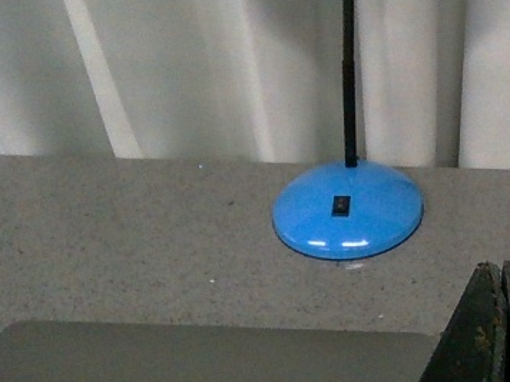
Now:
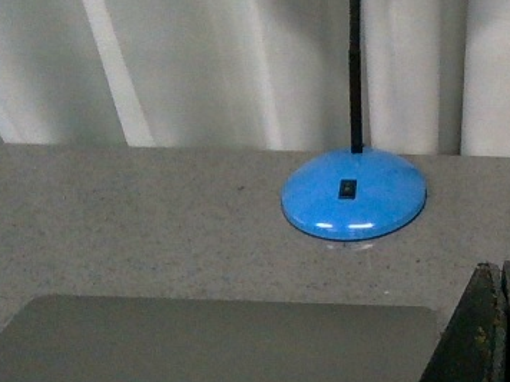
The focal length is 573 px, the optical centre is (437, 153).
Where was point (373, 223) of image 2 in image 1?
[367, 241]
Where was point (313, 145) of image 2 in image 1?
[305, 157]
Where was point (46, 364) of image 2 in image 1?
out of view
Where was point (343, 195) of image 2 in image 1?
[336, 211]
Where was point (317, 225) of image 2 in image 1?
[309, 243]
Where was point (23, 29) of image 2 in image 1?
[5, 37]
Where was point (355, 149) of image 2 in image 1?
[350, 162]
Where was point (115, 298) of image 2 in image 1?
[96, 323]
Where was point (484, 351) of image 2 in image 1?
on the gripper
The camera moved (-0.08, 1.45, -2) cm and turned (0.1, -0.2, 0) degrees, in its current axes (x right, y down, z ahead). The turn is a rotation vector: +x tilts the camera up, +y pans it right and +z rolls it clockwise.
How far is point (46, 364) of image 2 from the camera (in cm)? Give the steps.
In image 1: out of view, so can't triangulate
Depth ~ 38.4 cm
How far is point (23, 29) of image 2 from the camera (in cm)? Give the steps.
In image 1: (5, 37)
Lens distortion: too large to triangulate
Depth ~ 60.7 cm
